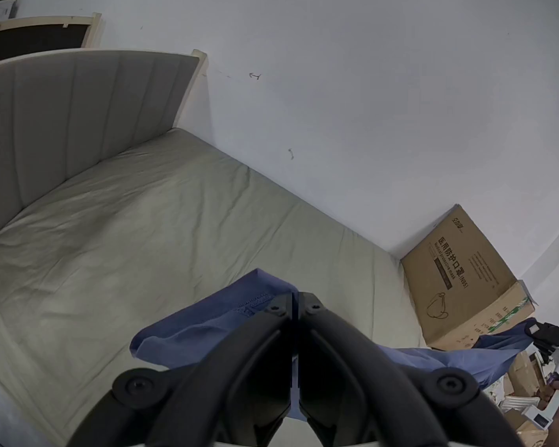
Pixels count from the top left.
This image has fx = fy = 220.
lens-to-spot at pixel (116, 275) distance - 41 cm
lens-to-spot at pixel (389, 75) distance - 73 cm
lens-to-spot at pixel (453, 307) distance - 76 cm
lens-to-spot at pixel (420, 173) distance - 94 cm
